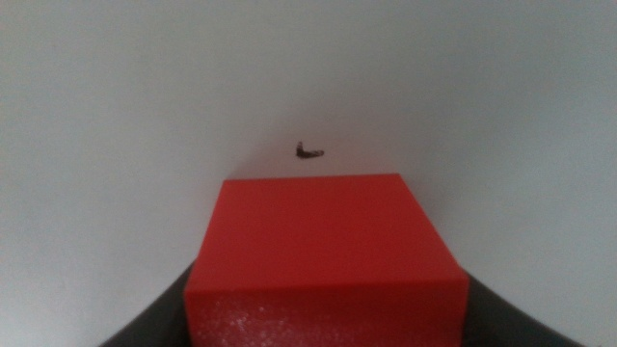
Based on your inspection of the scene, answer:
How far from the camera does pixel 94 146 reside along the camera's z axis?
112 mm

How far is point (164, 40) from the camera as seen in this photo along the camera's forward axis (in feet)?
0.339

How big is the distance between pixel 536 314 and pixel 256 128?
0.104 m

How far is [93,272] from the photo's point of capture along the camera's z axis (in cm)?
12.5

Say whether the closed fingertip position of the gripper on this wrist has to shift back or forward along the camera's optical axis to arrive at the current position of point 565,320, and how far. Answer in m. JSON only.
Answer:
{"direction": "forward", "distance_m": 0.019}

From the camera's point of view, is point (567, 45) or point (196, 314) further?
point (567, 45)

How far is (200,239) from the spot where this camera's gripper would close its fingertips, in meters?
0.037

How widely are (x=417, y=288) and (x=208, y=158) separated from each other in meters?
0.063

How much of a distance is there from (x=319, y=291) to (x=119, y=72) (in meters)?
0.072

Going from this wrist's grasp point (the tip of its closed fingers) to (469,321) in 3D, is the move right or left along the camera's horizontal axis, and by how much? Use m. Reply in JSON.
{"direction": "right", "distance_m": 0.026}

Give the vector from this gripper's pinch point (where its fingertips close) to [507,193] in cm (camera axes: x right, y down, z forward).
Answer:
(5.0, -2.4, 0.2)

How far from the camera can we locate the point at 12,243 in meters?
0.121

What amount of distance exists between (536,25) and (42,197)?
0.435 feet

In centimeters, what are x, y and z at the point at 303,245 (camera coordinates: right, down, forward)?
(-0.2, 1.4, 8.9)

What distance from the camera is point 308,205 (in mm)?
103

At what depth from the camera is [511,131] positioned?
0.115 m

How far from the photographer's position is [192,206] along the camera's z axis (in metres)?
0.119

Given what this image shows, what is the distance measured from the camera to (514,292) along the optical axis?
133 millimetres

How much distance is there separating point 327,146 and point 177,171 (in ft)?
0.131

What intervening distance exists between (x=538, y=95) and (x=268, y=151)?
0.071m

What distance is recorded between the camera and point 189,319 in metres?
0.078

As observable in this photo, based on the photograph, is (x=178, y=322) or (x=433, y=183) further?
(x=433, y=183)

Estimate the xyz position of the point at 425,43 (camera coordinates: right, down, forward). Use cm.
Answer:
(2.7, -3.2, 10.6)

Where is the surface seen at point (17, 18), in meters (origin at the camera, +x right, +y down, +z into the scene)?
(-0.068, -0.036, 0.100)

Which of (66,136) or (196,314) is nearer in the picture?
(196,314)
